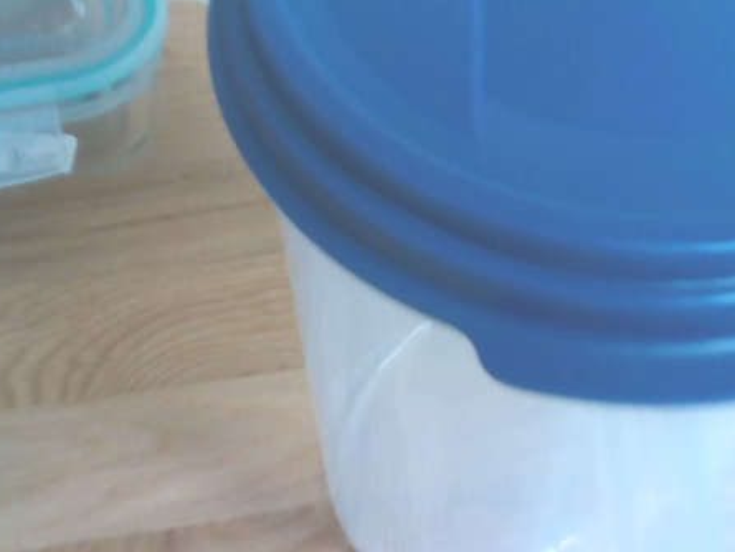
- d(the spot at pixel (212, 546), the spot at pixel (78, 180)) (inches): 6
- the spot at pixel (90, 326) observed depth (inches): 14
- the spot at pixel (22, 493) distance from viewpoint (inches): 13
- the spot at pixel (119, 290) to the spot at pixel (22, 493) straight line (inches): 3
